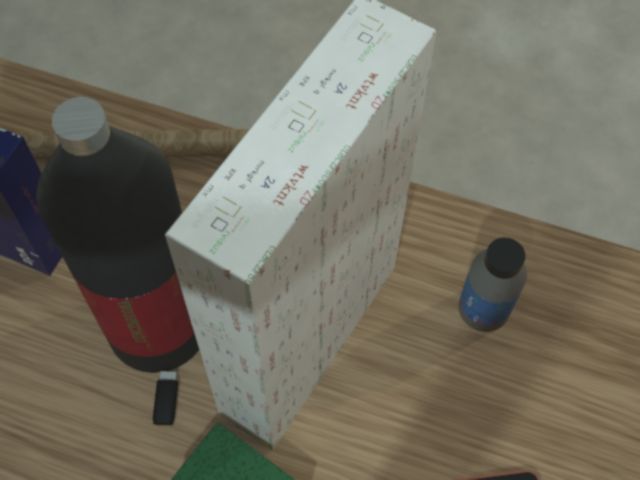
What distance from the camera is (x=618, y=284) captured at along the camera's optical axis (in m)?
0.835

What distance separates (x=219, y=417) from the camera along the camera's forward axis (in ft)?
2.550

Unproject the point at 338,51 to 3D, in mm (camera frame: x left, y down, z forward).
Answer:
(-11, -109, 544)

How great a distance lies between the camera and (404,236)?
0.856 m

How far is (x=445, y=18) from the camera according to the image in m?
1.810

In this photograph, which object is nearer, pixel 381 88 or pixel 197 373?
pixel 381 88

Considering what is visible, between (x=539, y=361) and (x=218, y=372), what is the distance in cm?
29.4

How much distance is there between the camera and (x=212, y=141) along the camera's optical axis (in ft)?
2.863

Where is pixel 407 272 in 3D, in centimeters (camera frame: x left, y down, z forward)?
(-7.8, 2.9, 83.9)

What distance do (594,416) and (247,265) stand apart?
0.421 m

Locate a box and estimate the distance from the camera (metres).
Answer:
[304, 218], 0.506 metres

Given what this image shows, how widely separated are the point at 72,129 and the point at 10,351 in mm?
334

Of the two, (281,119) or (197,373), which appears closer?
(281,119)

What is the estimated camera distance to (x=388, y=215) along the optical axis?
700mm

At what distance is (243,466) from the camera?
724mm

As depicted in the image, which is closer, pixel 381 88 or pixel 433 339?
pixel 381 88

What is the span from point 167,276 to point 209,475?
168 mm

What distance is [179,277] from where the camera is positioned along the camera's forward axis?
0.535 meters
